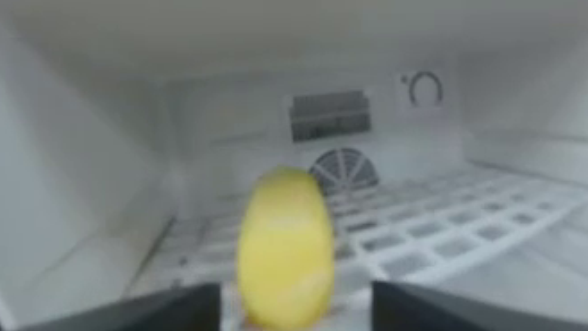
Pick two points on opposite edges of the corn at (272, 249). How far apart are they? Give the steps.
Actual size ≈ 4.3 cm
Edge pixels: (236, 249), (333, 249)
Apparent size = 333 - 236 = 97 px
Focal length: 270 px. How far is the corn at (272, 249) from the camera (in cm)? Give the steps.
Distance = focal length * actual size / apparent size = 270 * 4.3 / 97 = 12.0 cm
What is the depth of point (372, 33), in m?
0.185
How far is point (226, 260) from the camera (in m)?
0.172
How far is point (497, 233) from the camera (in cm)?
14.8
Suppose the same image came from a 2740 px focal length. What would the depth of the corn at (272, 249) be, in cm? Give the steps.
Distance = focal length * actual size / apparent size = 2740 * 4.3 / 97 = 121.5 cm
